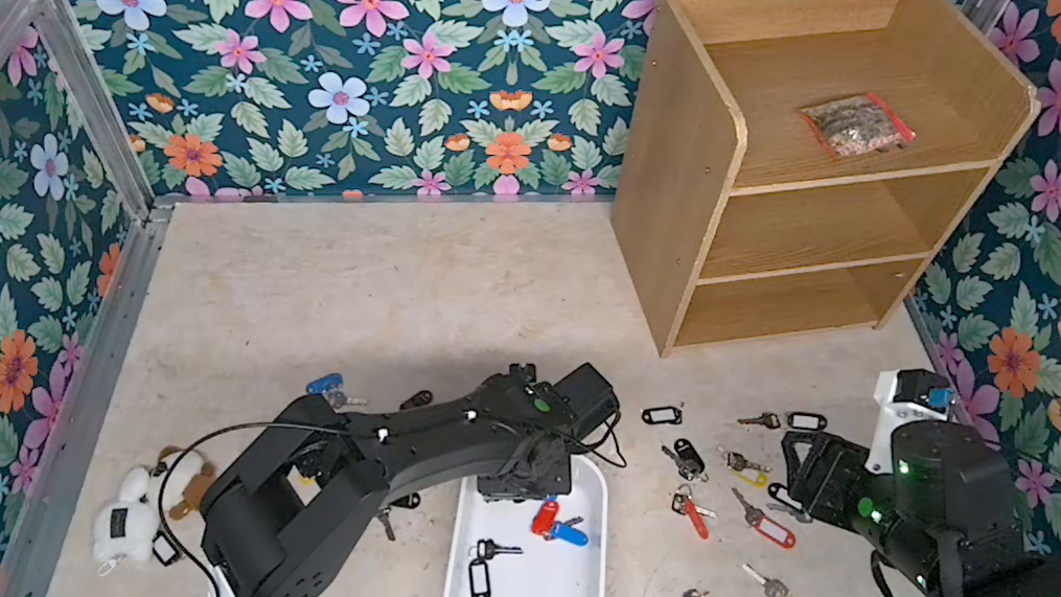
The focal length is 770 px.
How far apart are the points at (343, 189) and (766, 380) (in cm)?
70.0
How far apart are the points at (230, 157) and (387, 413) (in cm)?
76.7
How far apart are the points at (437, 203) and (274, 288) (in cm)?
29.5
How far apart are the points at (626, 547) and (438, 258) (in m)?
0.49
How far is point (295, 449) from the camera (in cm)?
51.5
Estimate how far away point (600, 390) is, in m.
0.74
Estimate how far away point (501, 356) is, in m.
1.04
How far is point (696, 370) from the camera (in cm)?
103.1
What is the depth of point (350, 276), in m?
1.14
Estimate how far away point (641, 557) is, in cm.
87.5
